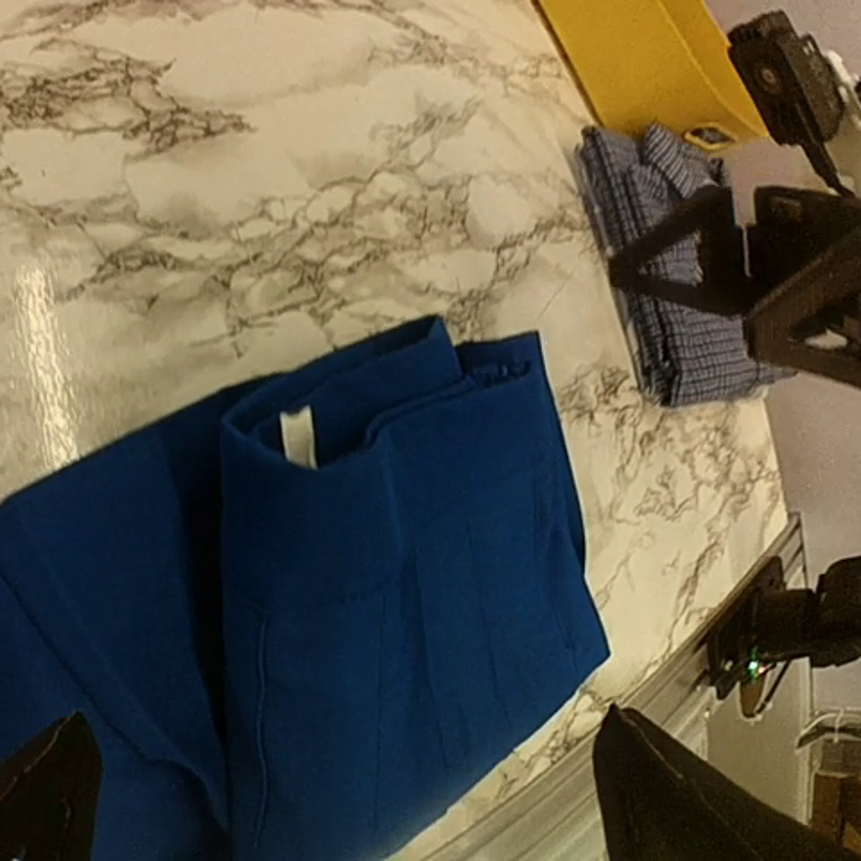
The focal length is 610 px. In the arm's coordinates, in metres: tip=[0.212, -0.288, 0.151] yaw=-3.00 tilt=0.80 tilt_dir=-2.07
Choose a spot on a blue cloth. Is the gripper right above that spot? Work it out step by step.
Blue cloth: pixel (300, 653)
Where the gripper would land: (174, 658)
Error right in the picture ≈ 0.024 m
Error up in the picture ≈ 0.007 m
Picture right, in the arm's axes = (cos(yaw), sin(yaw)) = (cos(-3.00), sin(-3.00)) = (-0.990, -0.141)
Picture up, in the arm's axes = (-sin(yaw), cos(yaw)) = (0.141, -0.990)
Move = error right · picture right + error up · picture up = 0.024 · (-0.990, -0.141) + 0.007 · (0.141, -0.990) = (-0.023, -0.010) m
New position = tip + move = (0.212, -0.288) + (-0.023, -0.010) = (0.189, -0.298) m
Length of the move = √((-0.023)² + (-0.010)²) = 0.025 m
Lined up (within 0.02 m)? 0.025 ≥ 0.02, so no
